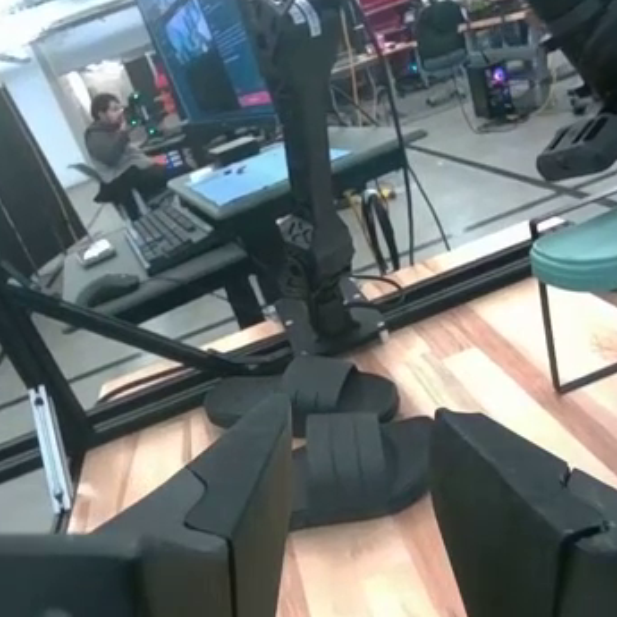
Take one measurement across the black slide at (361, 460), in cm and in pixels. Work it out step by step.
Physical size ≈ 9.4 cm
Endpoints: (359, 520), (363, 414)
Size in pixels = √((363 − 359)² + (520 − 414)²) = 106 px
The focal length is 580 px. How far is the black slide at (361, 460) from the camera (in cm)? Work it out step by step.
Depth = focal length × physical size / size in pixels = 580 × 9.4 / 106 = 51.4 cm
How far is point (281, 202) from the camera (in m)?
1.101
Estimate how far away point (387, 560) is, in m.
0.460
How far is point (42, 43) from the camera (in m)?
4.444
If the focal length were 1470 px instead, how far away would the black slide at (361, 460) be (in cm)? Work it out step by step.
Depth = focal length × physical size / size in pixels = 1470 × 9.4 / 106 = 130.4 cm
